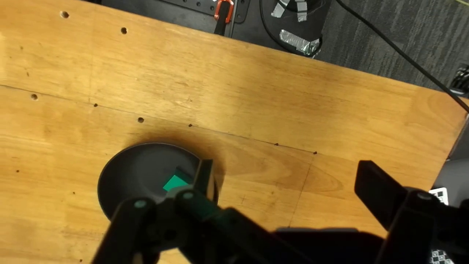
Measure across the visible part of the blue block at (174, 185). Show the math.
Real size ~ 3.1 cm
Endpoints: (168, 192), (181, 179)
Apparent size = sqrt((181 - 168)**2 + (192 - 179)**2) = 18 px
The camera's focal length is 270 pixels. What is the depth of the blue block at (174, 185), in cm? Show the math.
Depth = focal length * real size / apparent size = 270 * 3.1 / 18 = 46.5 cm
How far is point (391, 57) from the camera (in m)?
1.242
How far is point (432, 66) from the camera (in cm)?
127.5
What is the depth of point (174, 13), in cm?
68.6
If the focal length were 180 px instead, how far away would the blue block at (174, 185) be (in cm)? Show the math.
Depth = focal length * real size / apparent size = 180 * 3.1 / 18 = 31.0 cm
